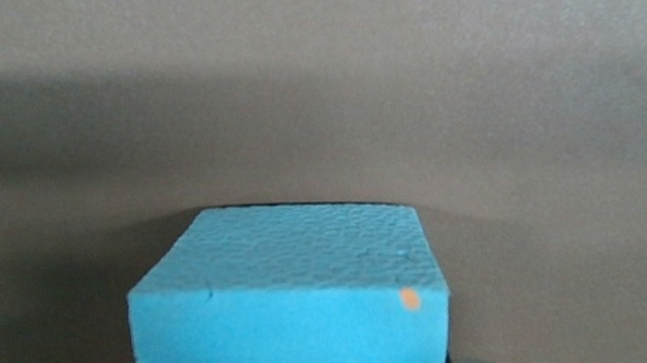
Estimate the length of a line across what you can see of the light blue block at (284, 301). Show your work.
Physical span ~ 5.6 cm
Endpoints: (129, 301), (447, 301)
Apparent span = 447 - 129 = 318 px
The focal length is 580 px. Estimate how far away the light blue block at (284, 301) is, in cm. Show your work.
Distance from the camera = focal length * physical span / apparent span = 580 * 5.6 / 318 = 10.2 cm
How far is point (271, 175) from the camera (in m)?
0.163
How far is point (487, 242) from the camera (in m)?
0.168
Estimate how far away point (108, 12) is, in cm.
16.1
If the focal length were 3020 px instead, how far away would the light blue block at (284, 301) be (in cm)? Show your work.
Distance from the camera = focal length * physical span / apparent span = 3020 * 5.6 / 318 = 53.2 cm
